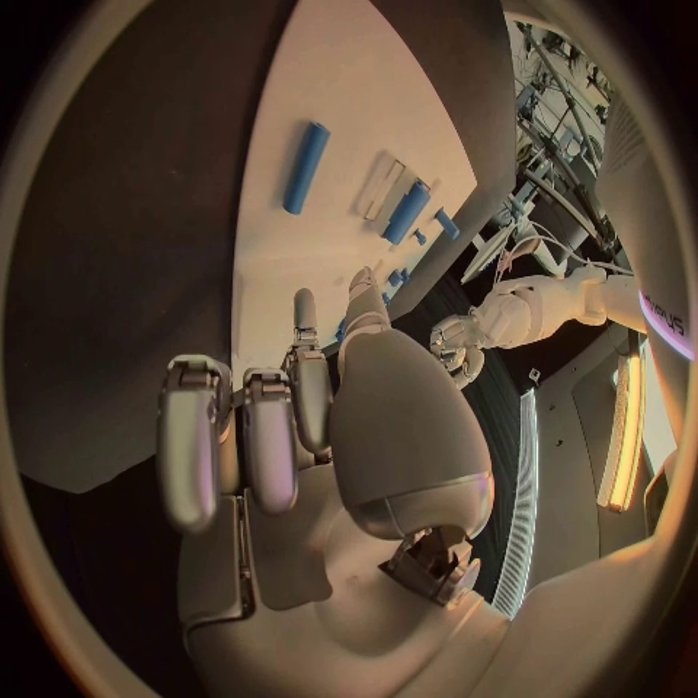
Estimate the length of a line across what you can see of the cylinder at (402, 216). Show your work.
True size ≈ 6.1 cm
Edge pixels: (388, 239), (424, 185)
Size in pixels = √((424 − 388)² + (239 − 185)²) = 65 px
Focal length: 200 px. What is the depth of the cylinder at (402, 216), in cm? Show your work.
Depth = focal length × true size ÷ size in pixels = 200 × 6.1 ÷ 65 = 18.8 cm
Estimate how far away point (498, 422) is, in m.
1.54
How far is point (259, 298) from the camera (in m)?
0.19
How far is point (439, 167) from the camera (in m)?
0.18
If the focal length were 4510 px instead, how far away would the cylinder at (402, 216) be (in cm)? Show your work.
Depth = focal length × true size ÷ size in pixels = 4510 × 6.1 ÷ 65 = 423.2 cm
